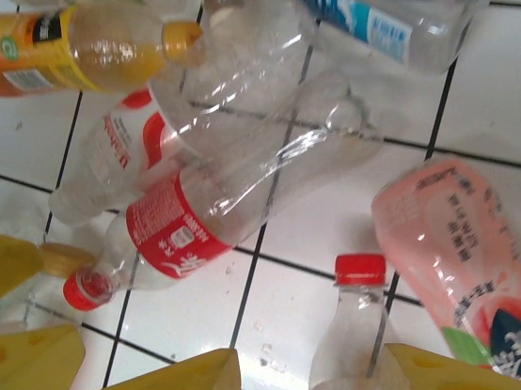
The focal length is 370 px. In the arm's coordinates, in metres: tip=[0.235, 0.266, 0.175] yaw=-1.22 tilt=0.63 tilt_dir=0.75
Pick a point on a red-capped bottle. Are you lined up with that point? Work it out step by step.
Red-capped bottle: at (355, 348)
Going straight down, the gripper lands at: (372, 307)
Gap right in the image ~ -0.012 m
Gap up in the image ~ -0.025 m
Image right, in the arm's axes = (cos(yaw), sin(yaw)) = (cos(-1.22), sin(-1.22)) = (0.344, -0.939)
Image up, in the arm's axes = (-sin(yaw), cos(yaw)) = (0.939, 0.344)
Move = gap right * image right + gap up * image up = -0.012 * (0.344, -0.939) + (-0.025) * (0.939, 0.344) = (-0.028, 0.003) m
Target = tip + move = (0.235, 0.266) + (-0.028, 0.003) = (0.207, 0.269) m
Distance to move = sqrt((-0.028)**2 + 0.003**2) = 0.028 m
Lined up (within 0.02 m)? 0.028 >= 0.02, so no
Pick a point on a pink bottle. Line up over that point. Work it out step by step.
Pink bottle: at (470, 273)
Going straight down, the gripper lands at: (372, 307)
Gap right in the image ~ 0.053 m
Gap up in the image ~ 0.021 m
Image right, in the arm's axes = (cos(yaw), sin(yaw)) = (cos(-1.22), sin(-1.22)) = (0.344, -0.939)
Image up, in the arm's axes = (-sin(yaw), cos(yaw)) = (0.939, 0.344)
Move = gap right * image right + gap up * image up = 0.053 * (0.344, -0.939) + 0.021 * (0.939, 0.344) = (0.038, -0.043) m
Target = tip + move = (0.235, 0.266) + (0.038, -0.043) = (0.273, 0.223) m
Distance to move = sqrt(0.038**2 + (-0.043)**2) = 0.057 m
Lined up before moving (within 0.02 m)? 0.057 >= 0.02, so no
